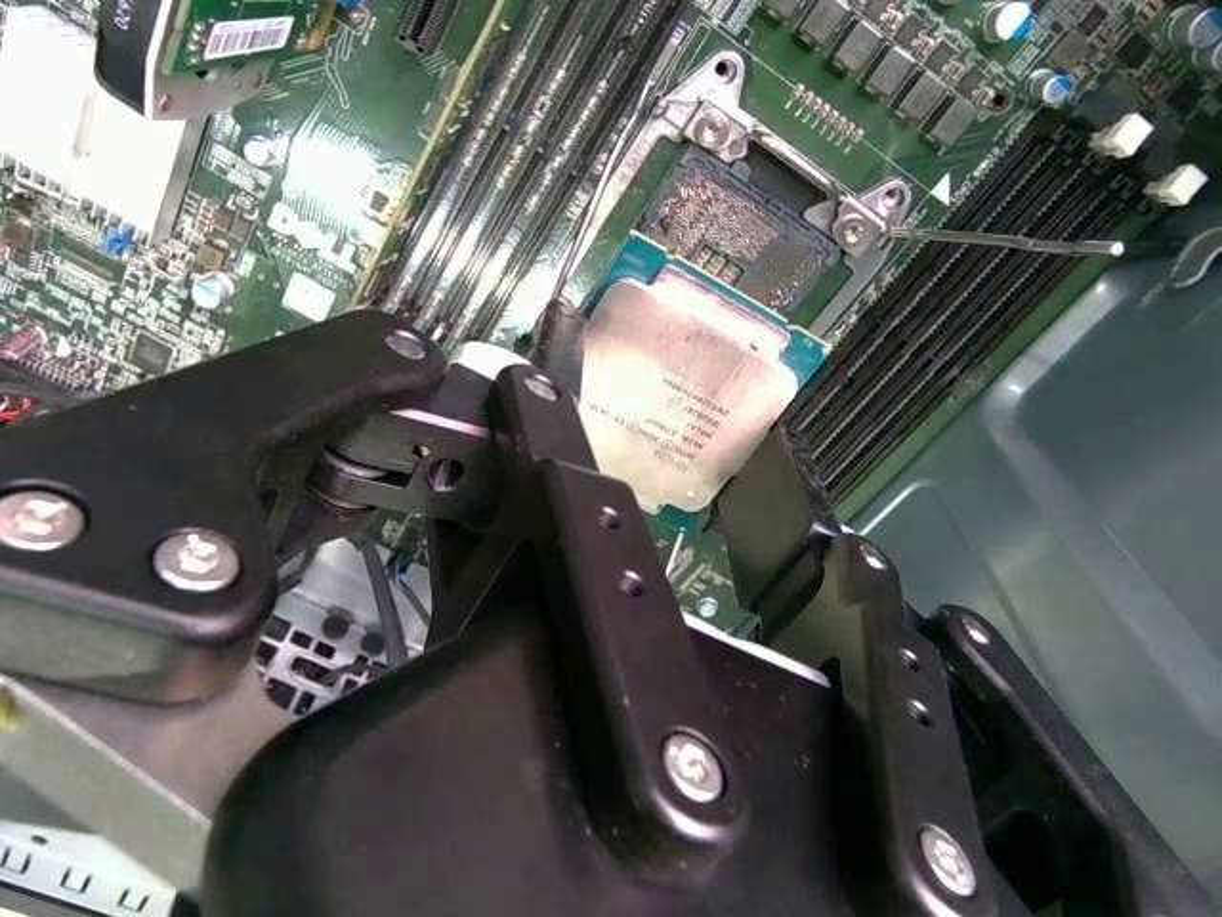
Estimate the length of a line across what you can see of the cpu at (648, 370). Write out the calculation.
Physical span ≈ 4.4 cm
Opposite edges: (583, 330), (761, 441)
Span in pixels = √((761 - 583)² + (441 - 330)²) = 210 px
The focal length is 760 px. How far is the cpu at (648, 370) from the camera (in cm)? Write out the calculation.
Distance = focal length · physical span / span in pixels = 760 · 4.4 / 210 = 15.9 cm
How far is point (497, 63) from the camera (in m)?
0.187
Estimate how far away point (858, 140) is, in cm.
19.5
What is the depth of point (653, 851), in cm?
5.9
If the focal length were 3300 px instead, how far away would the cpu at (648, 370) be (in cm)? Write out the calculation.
Distance = focal length · physical span / span in pixels = 3300 · 4.4 / 210 = 69.1 cm
